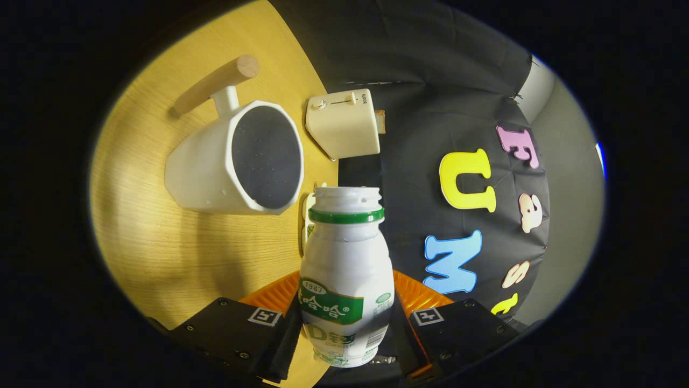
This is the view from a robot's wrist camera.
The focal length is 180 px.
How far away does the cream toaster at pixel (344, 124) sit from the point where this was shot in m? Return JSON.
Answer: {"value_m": 0.398}
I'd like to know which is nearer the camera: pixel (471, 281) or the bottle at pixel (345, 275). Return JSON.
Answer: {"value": "bottle at pixel (345, 275)"}
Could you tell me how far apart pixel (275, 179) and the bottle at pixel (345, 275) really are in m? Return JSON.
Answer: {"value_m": 0.107}
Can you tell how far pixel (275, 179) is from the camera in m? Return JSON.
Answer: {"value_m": 0.141}
